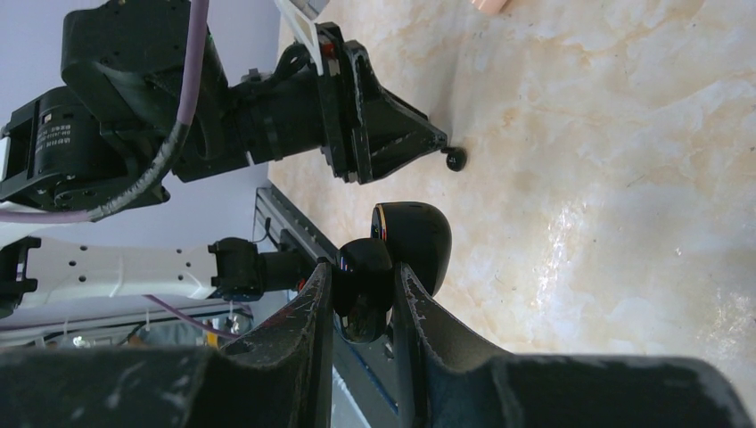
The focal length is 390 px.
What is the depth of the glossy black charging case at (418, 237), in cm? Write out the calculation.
Physical size ~ 3.7 cm
Endpoints: (378, 203), (448, 263)
Size in pixels = sqrt((448 - 378)**2 + (263 - 203)**2) = 92 px
Distance from the camera = focal length * physical size / size in pixels = 390 * 3.7 / 92 = 15.7 cm
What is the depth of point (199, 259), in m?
0.52
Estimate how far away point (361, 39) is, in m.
0.46
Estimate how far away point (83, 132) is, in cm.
23.5
